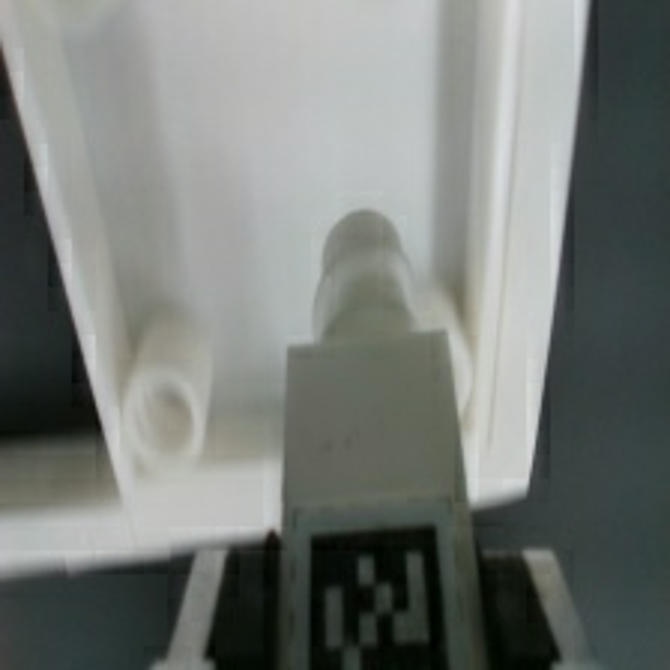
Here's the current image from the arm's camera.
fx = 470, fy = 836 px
Jaw opening for the round corner socket located at [163, 420]?
A: 3.3 cm B: 6.0 cm C: 1.8 cm D: 1.0 cm
A
Please report the distance between the lens and the panel located at [180, 180].
A: 19.5 cm B: 39.9 cm
A
